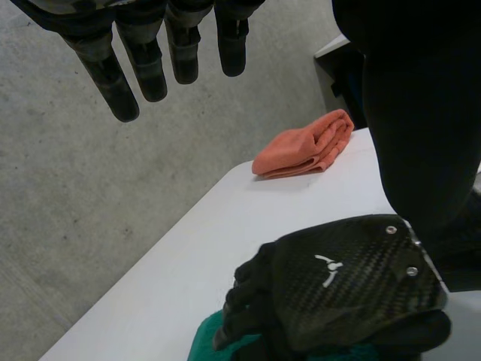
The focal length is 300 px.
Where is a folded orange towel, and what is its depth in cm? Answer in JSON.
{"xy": [304, 147], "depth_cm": 62.3}
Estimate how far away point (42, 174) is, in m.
0.604
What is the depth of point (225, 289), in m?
0.443
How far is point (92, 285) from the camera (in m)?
0.642
